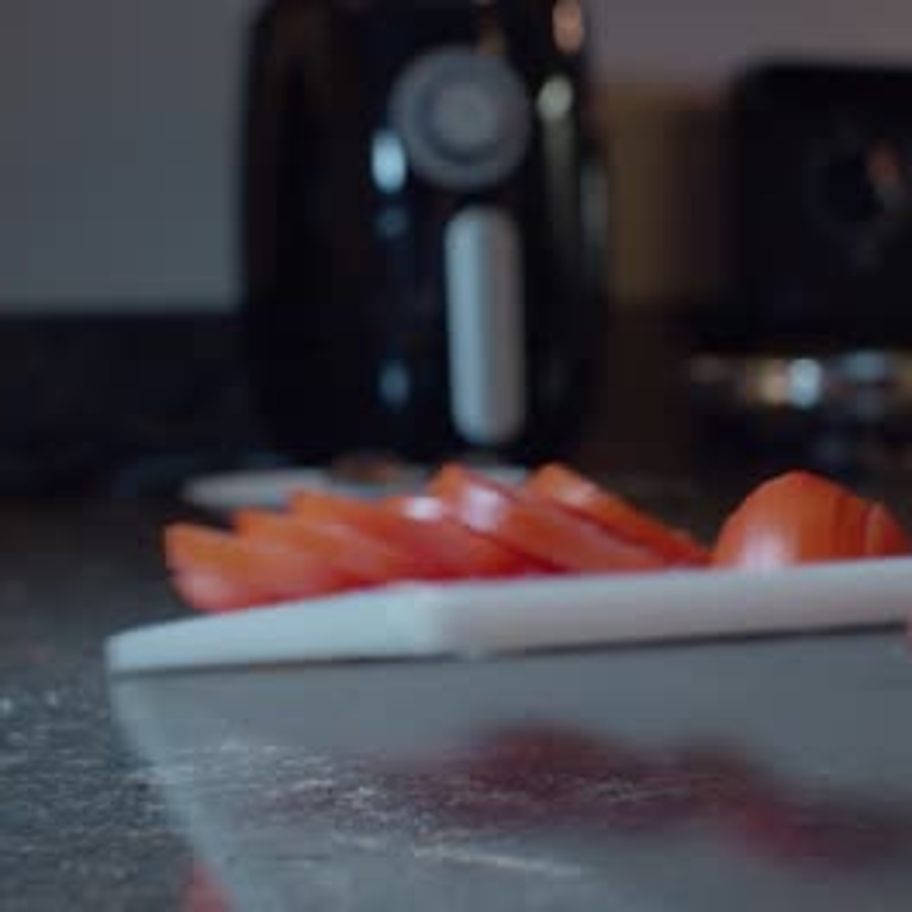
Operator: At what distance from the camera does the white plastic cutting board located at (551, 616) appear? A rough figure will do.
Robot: Around 0.66 m.
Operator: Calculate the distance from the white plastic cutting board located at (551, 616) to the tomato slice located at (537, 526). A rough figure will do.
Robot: 0.03 m
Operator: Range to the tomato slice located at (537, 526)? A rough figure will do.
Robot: I'd estimate 0.68 m.
